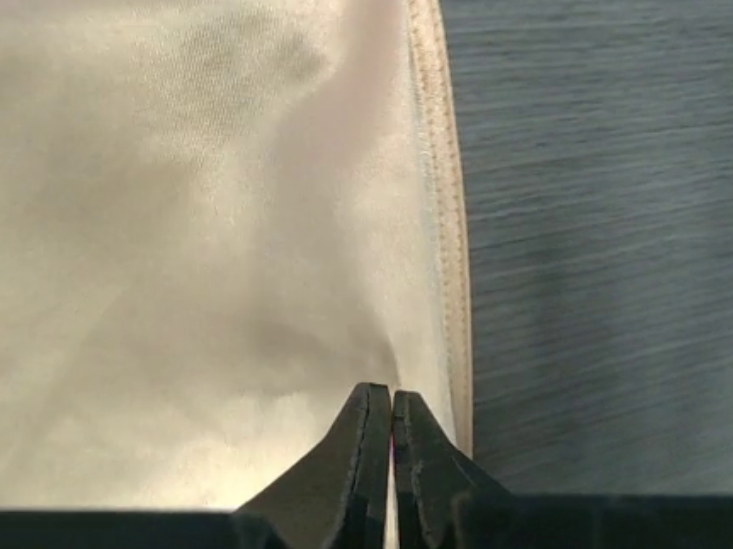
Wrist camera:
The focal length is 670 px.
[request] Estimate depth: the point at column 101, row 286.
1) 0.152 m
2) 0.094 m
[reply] 1) 0.152 m
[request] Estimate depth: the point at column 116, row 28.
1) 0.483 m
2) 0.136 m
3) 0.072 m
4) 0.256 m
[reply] 2) 0.136 m
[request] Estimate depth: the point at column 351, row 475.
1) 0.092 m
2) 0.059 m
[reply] 1) 0.092 m
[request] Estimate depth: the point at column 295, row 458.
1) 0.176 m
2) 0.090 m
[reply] 1) 0.176 m
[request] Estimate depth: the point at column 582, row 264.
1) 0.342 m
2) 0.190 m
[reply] 2) 0.190 m
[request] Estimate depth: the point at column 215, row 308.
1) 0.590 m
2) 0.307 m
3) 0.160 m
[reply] 3) 0.160 m
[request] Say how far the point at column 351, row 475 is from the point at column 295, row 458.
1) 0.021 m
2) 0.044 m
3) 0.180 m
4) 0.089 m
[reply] 4) 0.089 m
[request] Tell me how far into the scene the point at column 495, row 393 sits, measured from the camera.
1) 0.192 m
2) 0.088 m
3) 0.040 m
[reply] 1) 0.192 m
